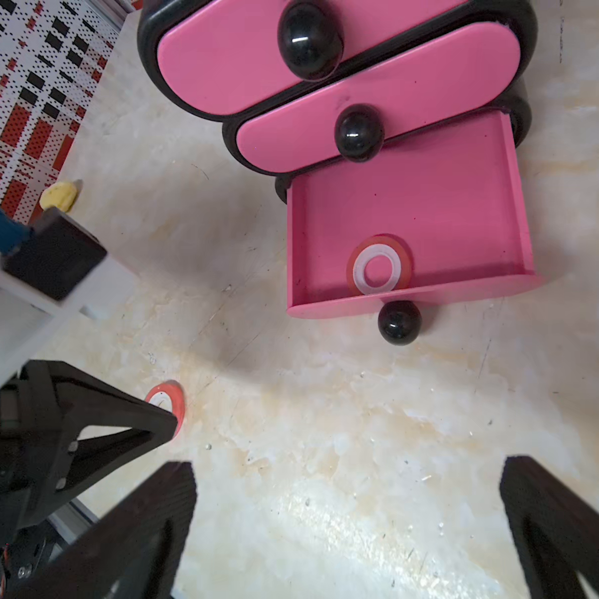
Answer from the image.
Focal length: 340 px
Question: Can you tell if your hand is to the right of the bottom drawer at (x=438, y=196)? Answer in JSON.
Answer: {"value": false}

Question: In a straight line, is the smaller knob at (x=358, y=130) more than 300 millimeters from where the gripper's fingertips are? Answer in JSON.
Answer: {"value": false}

Question: Moving forward 470 millimeters, would the gripper's fingertips stop short of the bottom drawer at (x=438, y=196)? Answer in JSON.
Answer: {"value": false}

